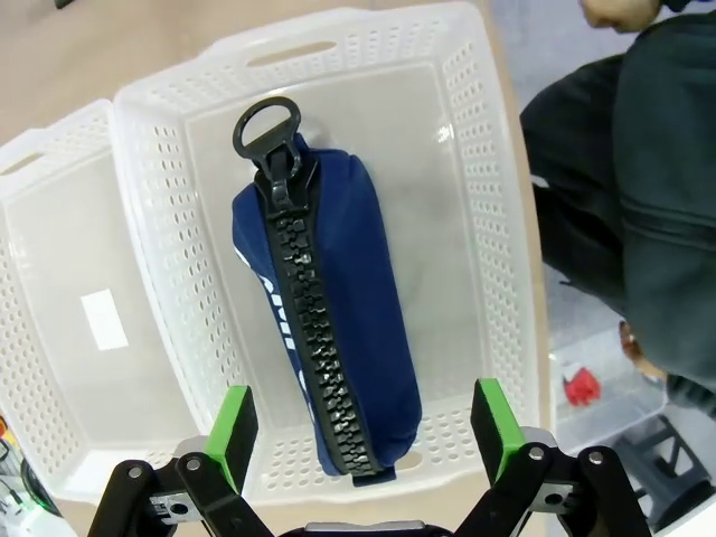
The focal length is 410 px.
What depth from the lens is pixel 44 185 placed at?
26.4 cm

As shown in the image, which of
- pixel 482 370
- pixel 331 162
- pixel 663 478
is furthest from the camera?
pixel 663 478

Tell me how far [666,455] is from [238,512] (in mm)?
1994

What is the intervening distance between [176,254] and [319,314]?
10.6 centimetres

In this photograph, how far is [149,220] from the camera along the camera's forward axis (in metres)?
0.212

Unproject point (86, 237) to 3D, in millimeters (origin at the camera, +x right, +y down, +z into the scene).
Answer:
(-225, -32, 277)

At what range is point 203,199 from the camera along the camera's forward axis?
0.273 meters

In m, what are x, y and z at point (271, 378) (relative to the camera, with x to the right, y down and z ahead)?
(-0.071, 0.080, 0.305)

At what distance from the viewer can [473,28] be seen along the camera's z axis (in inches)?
7.24

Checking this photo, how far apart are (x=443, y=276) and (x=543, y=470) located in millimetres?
211

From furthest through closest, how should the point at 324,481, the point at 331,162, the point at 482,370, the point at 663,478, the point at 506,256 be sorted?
the point at 663,478, the point at 482,370, the point at 324,481, the point at 506,256, the point at 331,162

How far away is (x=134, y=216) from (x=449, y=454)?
0.253 metres

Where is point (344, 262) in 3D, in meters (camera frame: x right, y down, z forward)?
(-0.010, -0.007, 0.209)

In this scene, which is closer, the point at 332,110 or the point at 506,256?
the point at 506,256

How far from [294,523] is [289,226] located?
0.310 meters

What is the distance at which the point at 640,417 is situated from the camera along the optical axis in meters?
1.211

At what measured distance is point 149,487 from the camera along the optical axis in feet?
0.264

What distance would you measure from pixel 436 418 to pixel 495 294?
108mm

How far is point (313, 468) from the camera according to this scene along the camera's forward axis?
273mm

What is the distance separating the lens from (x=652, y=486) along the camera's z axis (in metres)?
1.175

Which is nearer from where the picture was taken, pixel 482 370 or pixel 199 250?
pixel 199 250

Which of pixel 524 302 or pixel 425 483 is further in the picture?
pixel 425 483

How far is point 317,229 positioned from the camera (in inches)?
7.70
